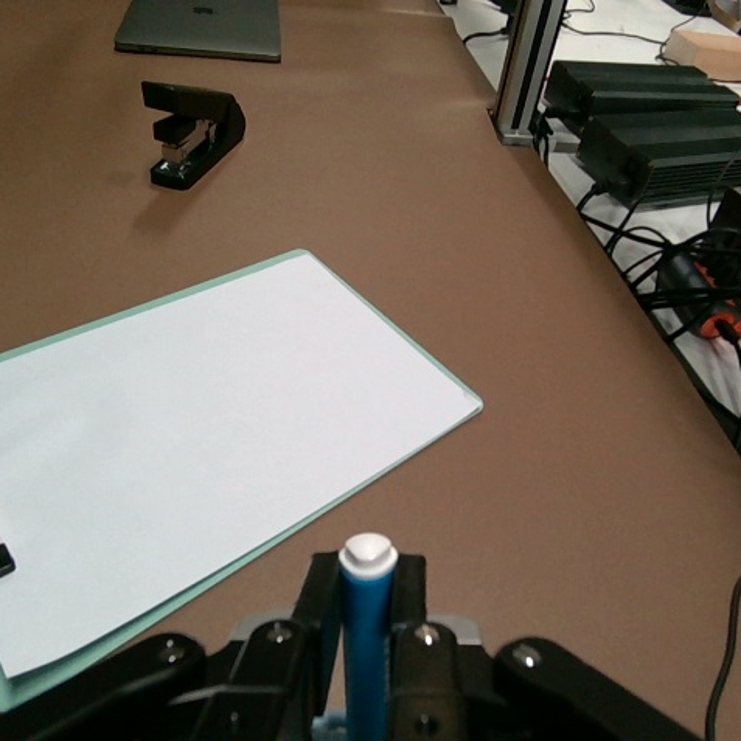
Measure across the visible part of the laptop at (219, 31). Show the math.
Real size ≈ 21.8 cm
Edge pixels: (117, 31), (278, 31)
Apparent size = 278 - 117 = 161 px
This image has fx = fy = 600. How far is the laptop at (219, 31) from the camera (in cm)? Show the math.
Distance = focal length * real size / apparent size = 600 * 21.8 / 161 = 81.2 cm
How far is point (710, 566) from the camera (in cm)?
35.6
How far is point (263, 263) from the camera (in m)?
0.50
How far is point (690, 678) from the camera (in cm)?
30.7
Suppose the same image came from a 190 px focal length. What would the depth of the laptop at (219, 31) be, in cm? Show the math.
Distance = focal length * real size / apparent size = 190 * 21.8 / 161 = 25.7 cm
